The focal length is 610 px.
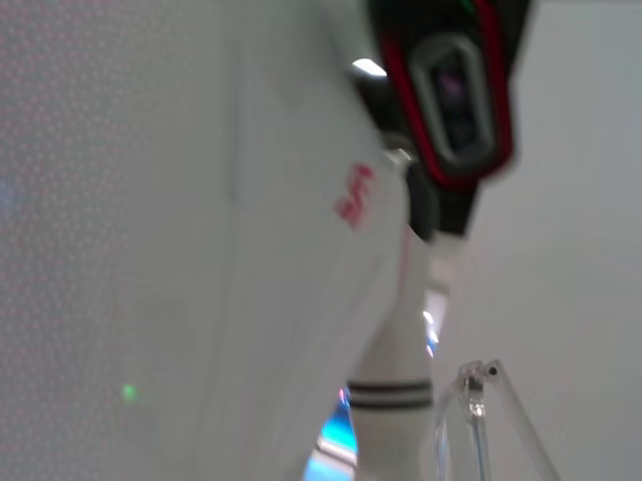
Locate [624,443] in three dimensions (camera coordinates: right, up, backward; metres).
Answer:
(0.367, -0.249, -0.760)

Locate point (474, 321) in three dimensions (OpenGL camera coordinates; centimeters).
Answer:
(20.7, -11.1, -85.9)

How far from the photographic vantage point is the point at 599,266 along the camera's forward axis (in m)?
0.822

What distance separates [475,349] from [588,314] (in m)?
0.154

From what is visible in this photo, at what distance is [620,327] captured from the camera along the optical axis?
0.799 meters

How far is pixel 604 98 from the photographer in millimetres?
863

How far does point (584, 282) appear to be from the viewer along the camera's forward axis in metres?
0.824

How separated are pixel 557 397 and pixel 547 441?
0.058 metres

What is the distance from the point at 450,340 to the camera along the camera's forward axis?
0.863m

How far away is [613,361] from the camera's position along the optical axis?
0.791 metres

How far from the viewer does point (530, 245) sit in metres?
0.855

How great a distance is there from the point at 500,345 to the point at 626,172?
290 mm

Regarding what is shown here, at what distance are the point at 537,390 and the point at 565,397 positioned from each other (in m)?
0.035

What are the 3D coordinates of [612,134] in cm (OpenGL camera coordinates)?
(39.2, 15.0, -84.7)

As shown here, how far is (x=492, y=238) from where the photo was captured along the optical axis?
2.868ft

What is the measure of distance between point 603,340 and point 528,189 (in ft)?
0.745

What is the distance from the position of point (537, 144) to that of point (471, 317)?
0.868 feet

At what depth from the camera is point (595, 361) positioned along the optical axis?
0.798 metres
